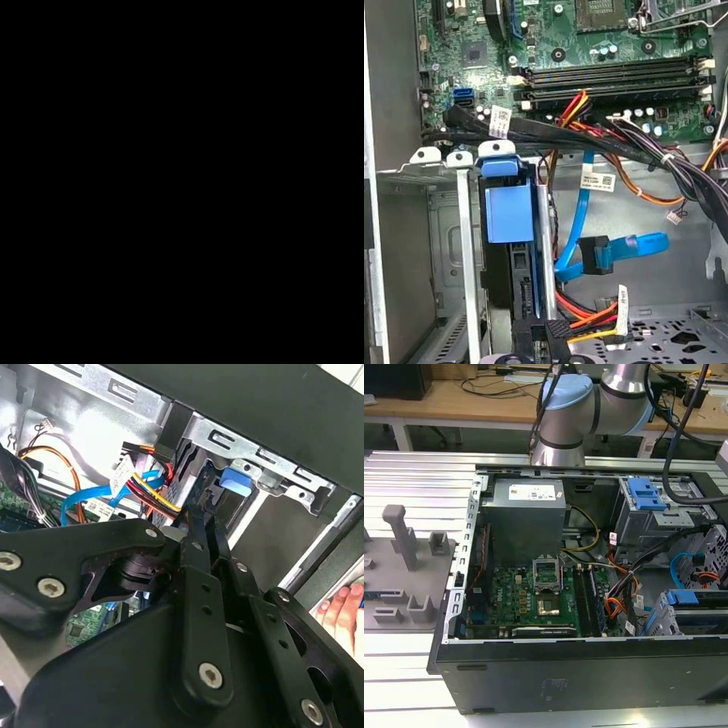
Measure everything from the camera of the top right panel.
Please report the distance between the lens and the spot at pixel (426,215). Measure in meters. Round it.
0.32 m.
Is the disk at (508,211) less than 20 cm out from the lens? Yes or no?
Yes.
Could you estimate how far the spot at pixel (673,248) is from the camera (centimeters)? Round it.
33 cm.
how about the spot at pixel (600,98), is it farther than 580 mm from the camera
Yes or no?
No.
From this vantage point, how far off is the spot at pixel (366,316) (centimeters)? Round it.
16 cm.
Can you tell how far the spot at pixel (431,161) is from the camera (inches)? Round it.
7 in.
